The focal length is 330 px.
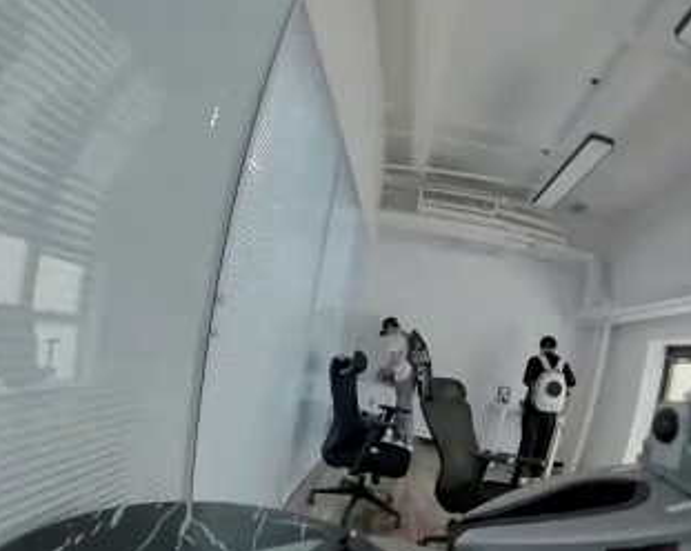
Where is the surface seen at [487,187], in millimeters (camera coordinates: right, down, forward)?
(1590, -1052, 3805)

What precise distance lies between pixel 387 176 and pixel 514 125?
58.02 inches

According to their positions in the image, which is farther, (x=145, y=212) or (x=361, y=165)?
(x=361, y=165)

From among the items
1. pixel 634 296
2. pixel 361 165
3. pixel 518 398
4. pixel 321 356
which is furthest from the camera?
pixel 518 398

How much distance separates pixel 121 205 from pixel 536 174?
12.492 feet

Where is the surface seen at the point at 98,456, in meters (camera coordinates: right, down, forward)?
(-0.511, 0.334, 0.518)

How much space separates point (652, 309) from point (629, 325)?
0.855 metres

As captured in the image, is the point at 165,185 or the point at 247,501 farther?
the point at 247,501

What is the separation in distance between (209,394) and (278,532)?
517 mm

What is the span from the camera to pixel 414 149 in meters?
3.543

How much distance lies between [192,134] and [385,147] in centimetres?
315.4

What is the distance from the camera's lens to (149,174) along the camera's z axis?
66.5 cm

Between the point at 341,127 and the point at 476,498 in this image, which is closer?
the point at 476,498

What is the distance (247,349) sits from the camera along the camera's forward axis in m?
1.180

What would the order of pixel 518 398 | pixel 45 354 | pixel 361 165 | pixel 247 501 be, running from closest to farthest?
pixel 45 354
pixel 247 501
pixel 361 165
pixel 518 398

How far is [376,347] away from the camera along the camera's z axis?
162.35 inches

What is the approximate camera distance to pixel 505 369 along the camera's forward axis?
3.917 meters

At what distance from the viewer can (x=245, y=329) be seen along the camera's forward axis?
1152mm

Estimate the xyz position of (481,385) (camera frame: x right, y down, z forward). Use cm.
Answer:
(173.5, 131.5, 390.9)

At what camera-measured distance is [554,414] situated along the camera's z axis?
2.793 m

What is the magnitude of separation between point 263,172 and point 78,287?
772 millimetres

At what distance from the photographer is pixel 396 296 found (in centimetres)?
423.5

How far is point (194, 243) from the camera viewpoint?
2.753ft
